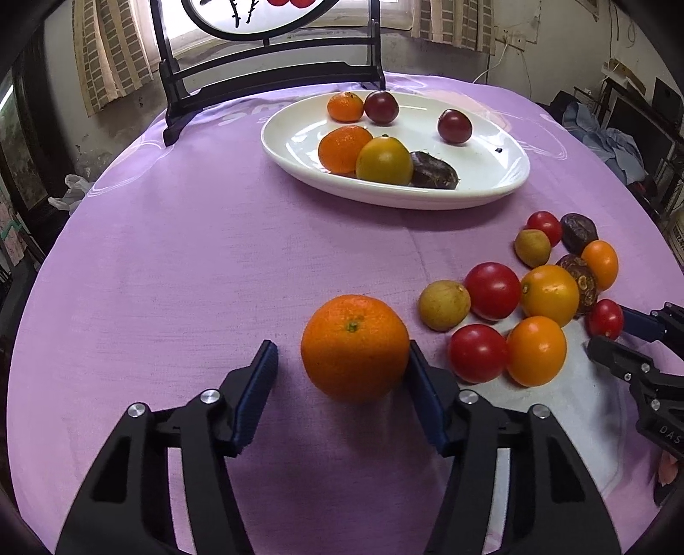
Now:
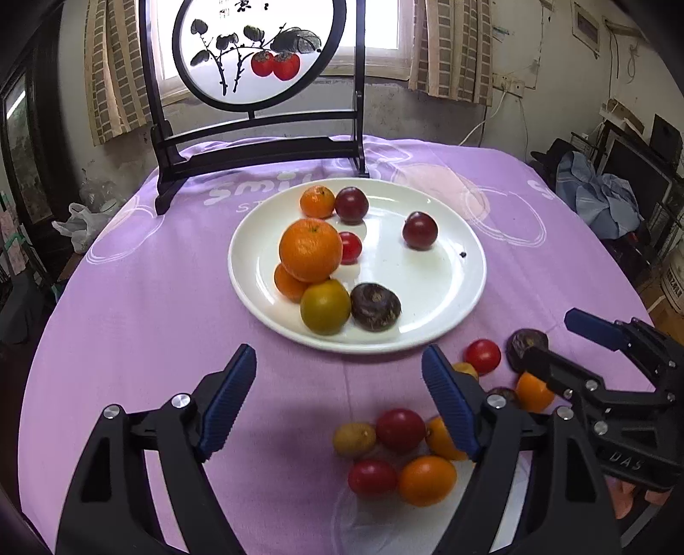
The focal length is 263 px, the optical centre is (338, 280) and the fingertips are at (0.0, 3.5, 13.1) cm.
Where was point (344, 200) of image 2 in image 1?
[375, 100]
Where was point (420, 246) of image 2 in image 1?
[456, 140]
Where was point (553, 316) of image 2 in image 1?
[591, 216]
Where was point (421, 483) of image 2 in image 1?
[536, 355]
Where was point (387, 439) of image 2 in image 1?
[483, 301]
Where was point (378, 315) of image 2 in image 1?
[440, 175]
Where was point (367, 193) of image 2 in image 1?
[396, 97]
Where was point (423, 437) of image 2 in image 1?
[519, 296]
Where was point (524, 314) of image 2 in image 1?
[566, 208]
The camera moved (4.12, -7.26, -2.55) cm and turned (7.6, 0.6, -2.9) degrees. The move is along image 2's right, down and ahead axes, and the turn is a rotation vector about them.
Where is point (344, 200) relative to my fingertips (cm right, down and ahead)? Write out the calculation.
Match in image 1: (375, 100)
Lens distortion: too large to triangulate
Estimated depth ≈ 28.9 cm
Right of the camera ≈ 0.7 cm
Down from the camera ≈ -9.2 cm
Offset = (right, down, depth) − fingertips = (0.7, -9.2, 28.9) − (0.0, 3.5, 13.1) = (0.7, -12.7, 15.8) cm
Between the fingers? no
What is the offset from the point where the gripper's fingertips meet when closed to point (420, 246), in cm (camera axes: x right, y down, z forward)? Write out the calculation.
Match in image 1: (456, 140)
Lens distortion: too large to triangulate
Estimated depth ≈ 26.8 cm
Right of the camera ≈ 8.7 cm
Down from the camera ≈ -3.7 cm
Offset = (right, down, depth) − fingertips = (8.7, -3.7, 26.8) − (0.0, 3.5, 13.1) = (8.7, -7.2, 13.7) cm
Between the fingers? no
